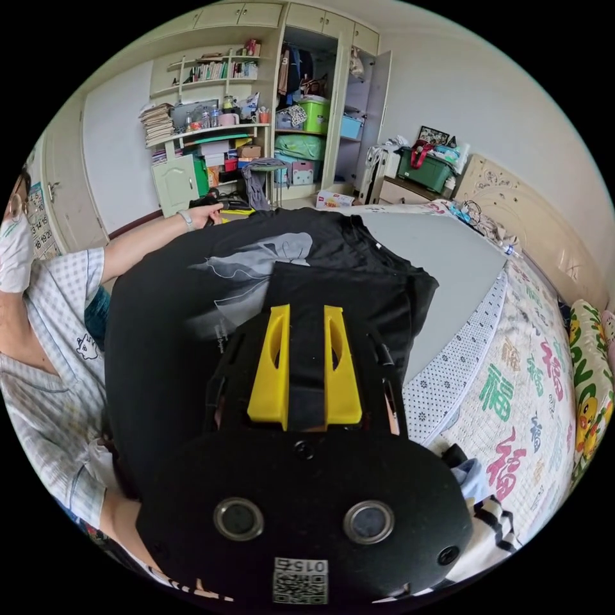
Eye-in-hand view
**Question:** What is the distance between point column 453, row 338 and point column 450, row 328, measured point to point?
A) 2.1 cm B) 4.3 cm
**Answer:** A

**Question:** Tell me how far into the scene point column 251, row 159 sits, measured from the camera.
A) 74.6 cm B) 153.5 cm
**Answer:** B

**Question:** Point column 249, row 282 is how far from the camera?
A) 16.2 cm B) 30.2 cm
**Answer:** B

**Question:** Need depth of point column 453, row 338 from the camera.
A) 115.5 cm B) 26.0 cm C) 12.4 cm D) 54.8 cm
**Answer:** B

